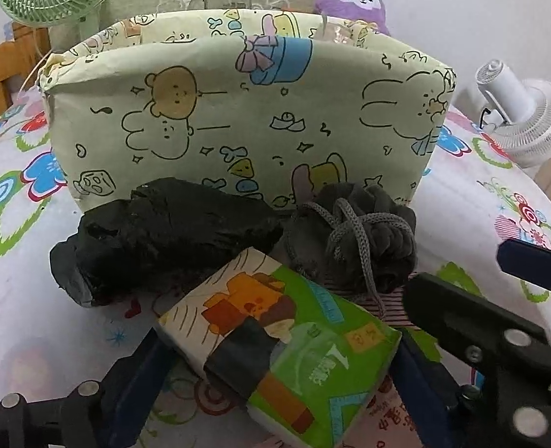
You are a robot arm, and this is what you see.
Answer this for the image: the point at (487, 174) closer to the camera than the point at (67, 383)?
nope
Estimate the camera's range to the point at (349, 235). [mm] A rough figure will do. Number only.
122
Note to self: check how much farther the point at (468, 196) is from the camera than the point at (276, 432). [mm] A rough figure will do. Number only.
136
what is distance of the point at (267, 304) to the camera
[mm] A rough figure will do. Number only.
102
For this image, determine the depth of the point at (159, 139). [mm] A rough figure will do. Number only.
118
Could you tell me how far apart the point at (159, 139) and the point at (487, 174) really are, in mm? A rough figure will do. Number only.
291
